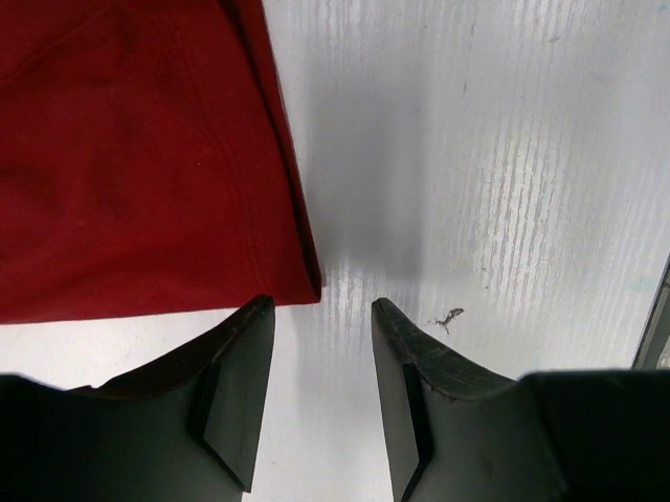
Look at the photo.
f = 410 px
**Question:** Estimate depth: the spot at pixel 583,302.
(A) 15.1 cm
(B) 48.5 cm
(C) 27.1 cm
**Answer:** A

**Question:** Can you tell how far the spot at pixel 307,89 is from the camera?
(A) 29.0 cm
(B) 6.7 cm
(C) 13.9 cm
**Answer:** C

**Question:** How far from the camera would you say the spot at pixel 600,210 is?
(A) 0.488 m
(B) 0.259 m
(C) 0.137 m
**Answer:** C

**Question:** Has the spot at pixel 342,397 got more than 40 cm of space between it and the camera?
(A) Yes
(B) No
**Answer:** B

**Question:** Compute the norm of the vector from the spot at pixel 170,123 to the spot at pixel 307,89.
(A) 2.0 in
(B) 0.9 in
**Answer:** A

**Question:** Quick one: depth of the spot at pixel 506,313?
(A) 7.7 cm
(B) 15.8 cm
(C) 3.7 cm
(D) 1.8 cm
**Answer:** B

